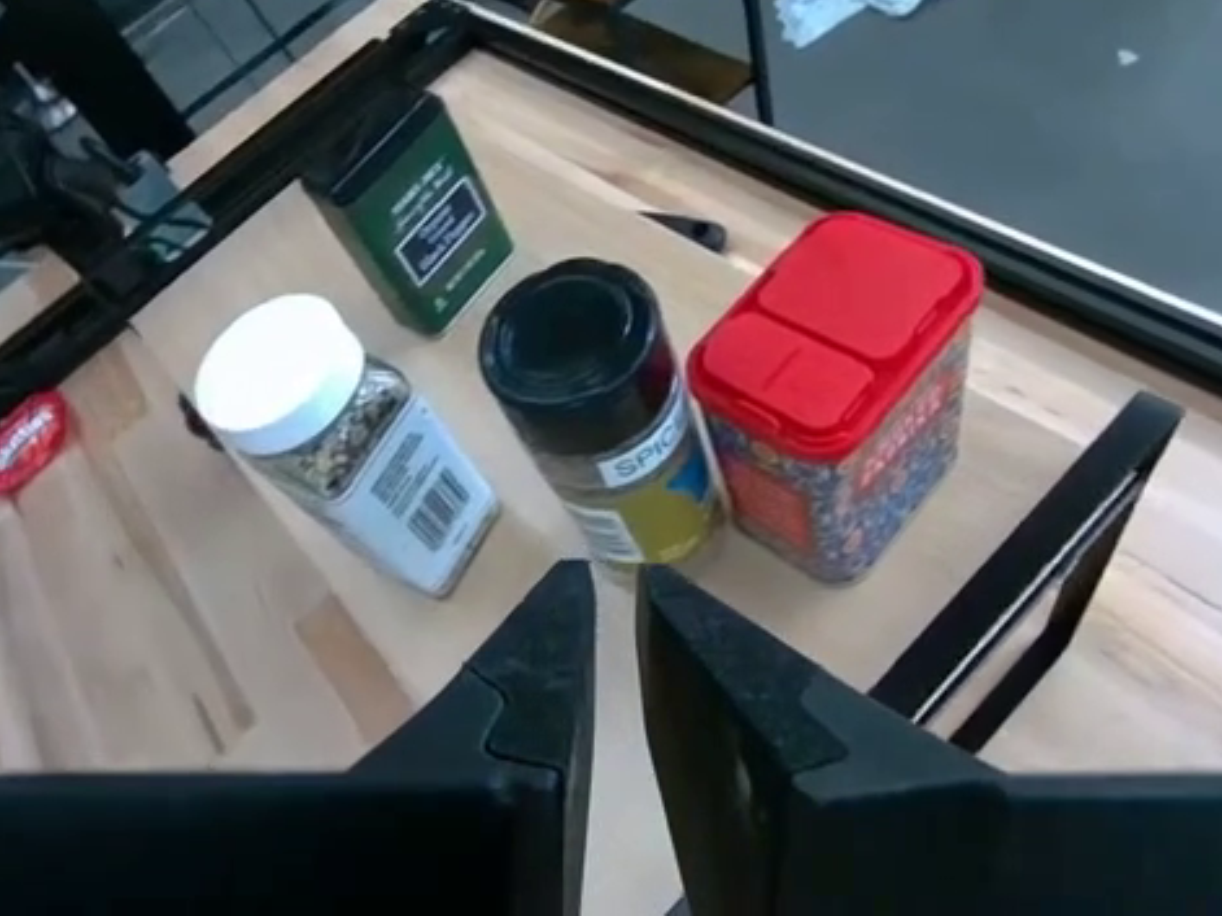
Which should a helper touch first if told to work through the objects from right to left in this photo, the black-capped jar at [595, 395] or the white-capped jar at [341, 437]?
The black-capped jar.
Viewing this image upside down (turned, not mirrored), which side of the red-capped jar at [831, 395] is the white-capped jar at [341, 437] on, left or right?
Right.
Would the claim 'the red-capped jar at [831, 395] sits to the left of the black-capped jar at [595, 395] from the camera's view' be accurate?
No.
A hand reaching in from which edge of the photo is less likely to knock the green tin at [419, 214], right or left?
Right.
